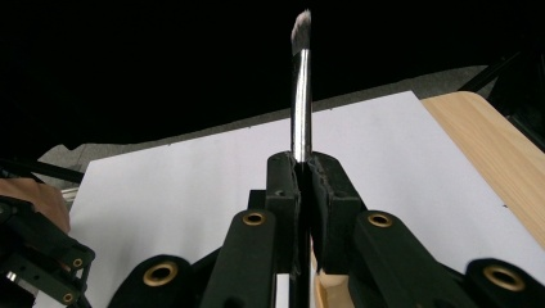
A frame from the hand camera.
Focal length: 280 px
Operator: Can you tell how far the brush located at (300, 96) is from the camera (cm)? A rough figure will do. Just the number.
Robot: 10
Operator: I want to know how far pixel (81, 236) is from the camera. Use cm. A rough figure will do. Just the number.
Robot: 35
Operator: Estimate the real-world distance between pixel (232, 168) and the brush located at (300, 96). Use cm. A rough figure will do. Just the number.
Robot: 28
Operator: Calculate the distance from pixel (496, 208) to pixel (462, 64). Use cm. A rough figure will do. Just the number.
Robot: 101
